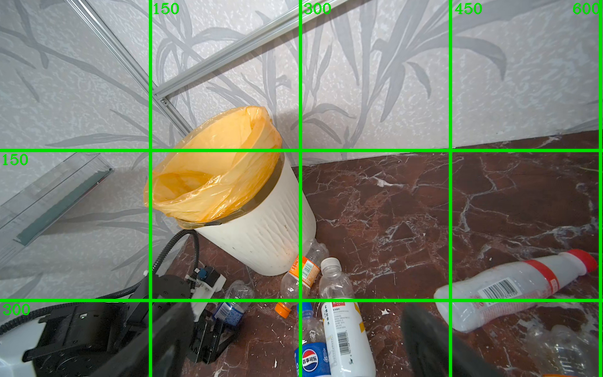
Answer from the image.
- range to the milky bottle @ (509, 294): 0.281 m
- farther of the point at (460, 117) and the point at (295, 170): the point at (295, 170)
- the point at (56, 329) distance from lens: 0.271 m
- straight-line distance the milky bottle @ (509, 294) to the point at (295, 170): 0.593 m
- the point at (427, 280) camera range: 0.379 m
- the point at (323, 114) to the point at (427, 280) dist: 0.462 m
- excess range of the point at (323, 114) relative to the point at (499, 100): 0.173 m
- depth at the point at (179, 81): 0.676 m
